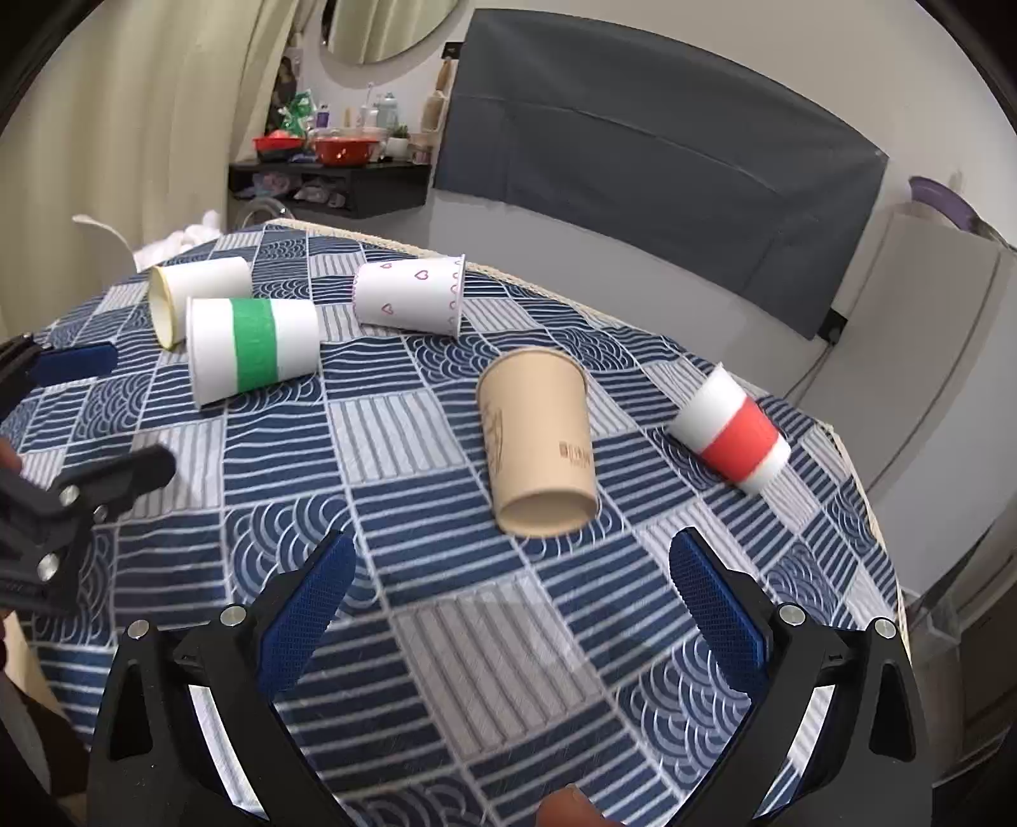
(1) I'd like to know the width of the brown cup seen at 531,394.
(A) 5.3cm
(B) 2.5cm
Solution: A
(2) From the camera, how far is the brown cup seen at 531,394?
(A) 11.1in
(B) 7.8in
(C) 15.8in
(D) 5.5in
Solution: B
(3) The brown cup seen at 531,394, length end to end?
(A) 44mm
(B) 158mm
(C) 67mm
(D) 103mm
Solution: D
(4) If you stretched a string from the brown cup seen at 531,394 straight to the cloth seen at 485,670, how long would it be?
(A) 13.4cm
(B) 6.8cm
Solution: A
